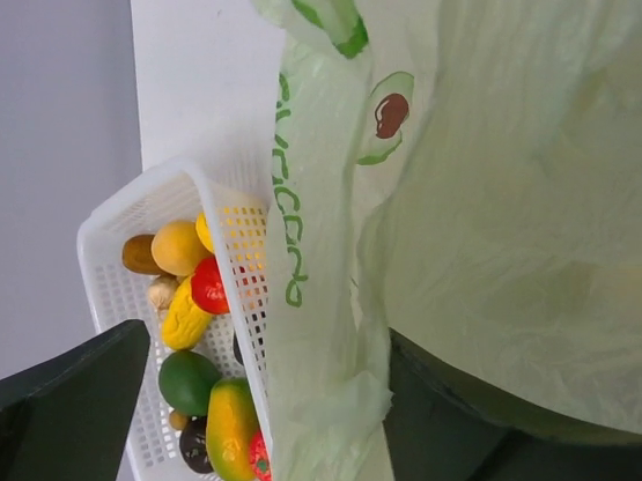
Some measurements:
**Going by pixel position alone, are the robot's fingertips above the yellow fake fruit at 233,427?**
yes

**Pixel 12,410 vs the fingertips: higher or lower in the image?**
lower

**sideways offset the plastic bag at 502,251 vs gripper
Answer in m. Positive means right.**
0.150

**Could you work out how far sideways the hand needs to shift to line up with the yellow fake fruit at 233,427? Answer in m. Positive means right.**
-0.037

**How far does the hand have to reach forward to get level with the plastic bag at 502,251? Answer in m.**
0.119

